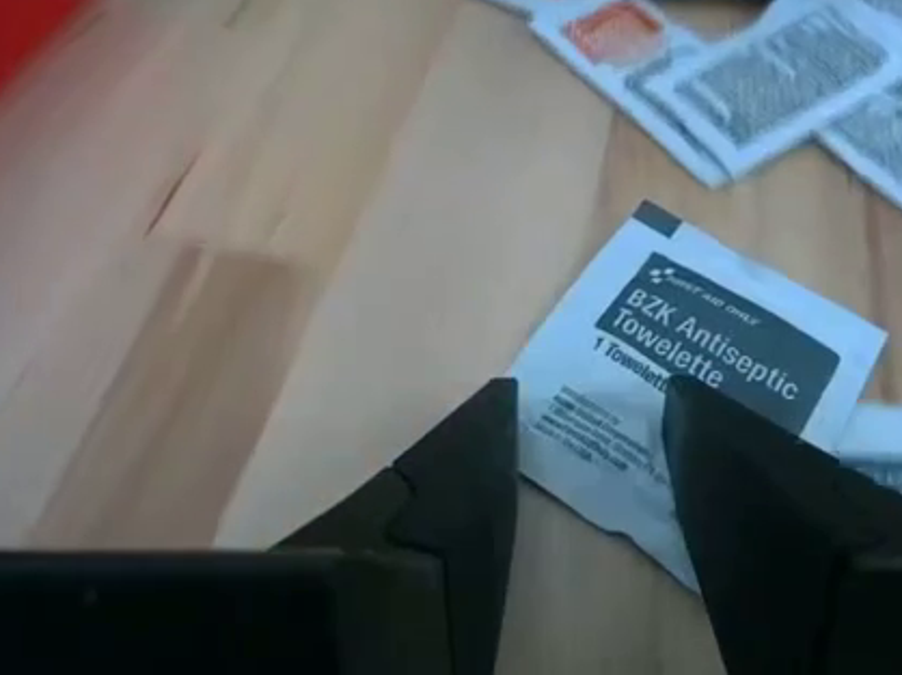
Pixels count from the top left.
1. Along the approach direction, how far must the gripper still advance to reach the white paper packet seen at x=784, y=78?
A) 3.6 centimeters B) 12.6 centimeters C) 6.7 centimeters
A
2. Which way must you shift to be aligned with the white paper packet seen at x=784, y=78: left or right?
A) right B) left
A
